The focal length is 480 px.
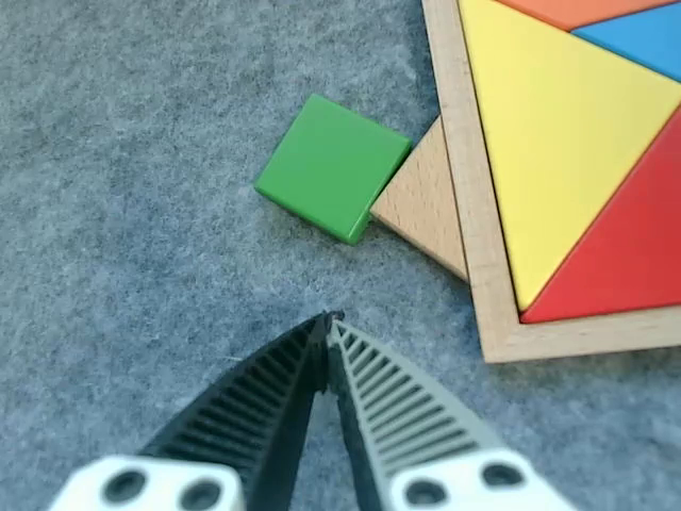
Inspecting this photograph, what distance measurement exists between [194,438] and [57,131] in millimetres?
158

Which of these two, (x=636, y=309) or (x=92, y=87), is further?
(x=92, y=87)

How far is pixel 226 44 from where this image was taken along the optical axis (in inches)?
6.95

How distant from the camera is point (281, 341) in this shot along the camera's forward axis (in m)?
0.118

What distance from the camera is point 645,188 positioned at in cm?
12.0

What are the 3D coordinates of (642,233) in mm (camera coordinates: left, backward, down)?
(-74, -119, -5)

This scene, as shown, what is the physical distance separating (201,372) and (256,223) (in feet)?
0.170

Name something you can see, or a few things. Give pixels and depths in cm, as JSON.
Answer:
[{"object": "green square", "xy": [332, 164], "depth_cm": 14.5}, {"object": "plain wooden triangle", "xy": [426, 203], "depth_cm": 13.7}]

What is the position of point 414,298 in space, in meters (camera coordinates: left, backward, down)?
(-0.022, -0.143, 0.013)

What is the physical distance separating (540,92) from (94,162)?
6.18 inches

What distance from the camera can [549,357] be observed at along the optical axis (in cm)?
12.2

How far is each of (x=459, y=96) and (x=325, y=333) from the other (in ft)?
0.257

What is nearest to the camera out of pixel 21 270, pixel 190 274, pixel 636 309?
pixel 636 309

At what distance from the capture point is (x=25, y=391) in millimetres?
173

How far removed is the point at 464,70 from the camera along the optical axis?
0.141 metres

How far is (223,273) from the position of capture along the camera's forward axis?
0.160 metres

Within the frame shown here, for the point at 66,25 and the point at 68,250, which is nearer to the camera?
the point at 68,250

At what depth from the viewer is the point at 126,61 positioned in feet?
0.617
